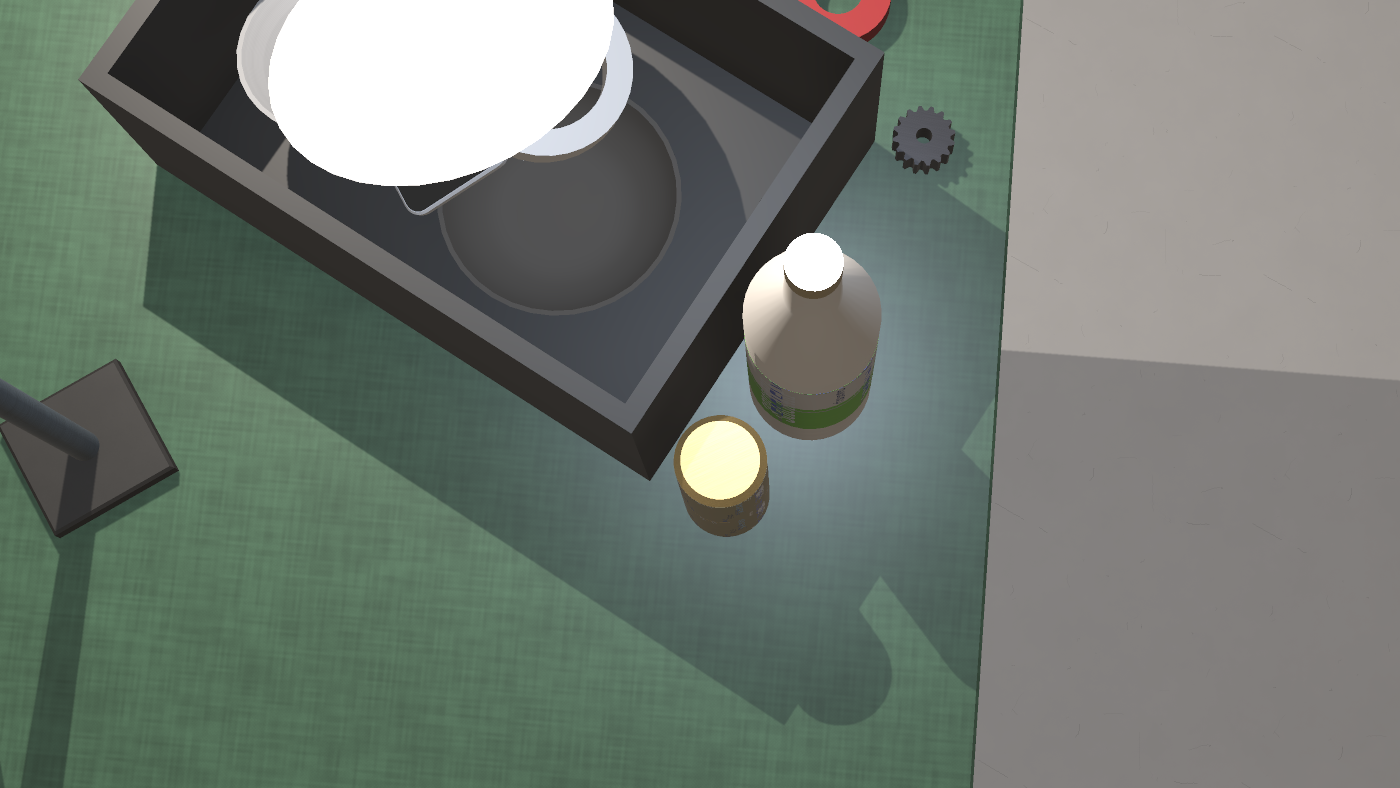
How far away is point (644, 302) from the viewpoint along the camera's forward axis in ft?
4.859

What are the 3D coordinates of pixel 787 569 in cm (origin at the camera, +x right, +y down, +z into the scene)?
(5.4, 10.8, 144.8)

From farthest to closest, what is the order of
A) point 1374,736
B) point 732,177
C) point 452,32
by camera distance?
point 1374,736 > point 732,177 > point 452,32

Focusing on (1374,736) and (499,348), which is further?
(1374,736)

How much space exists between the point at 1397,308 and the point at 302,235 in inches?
54.06

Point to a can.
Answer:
(723, 475)

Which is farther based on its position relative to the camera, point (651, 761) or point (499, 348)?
point (651, 761)

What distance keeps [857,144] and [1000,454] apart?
978 millimetres

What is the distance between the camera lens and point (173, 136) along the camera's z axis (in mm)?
1339

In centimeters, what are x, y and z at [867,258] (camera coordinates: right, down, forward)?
(10.5, -8.5, 148.4)

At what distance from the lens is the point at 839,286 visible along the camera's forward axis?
1.201 metres

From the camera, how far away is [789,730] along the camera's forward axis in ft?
4.690

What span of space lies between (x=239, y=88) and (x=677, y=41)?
284mm

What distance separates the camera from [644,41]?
1.514 m

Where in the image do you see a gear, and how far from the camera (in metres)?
(925, 129), 1.481 metres

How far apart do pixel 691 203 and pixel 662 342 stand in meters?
0.092

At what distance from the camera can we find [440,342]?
1461mm

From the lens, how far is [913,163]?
1481 mm

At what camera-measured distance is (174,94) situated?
1446mm
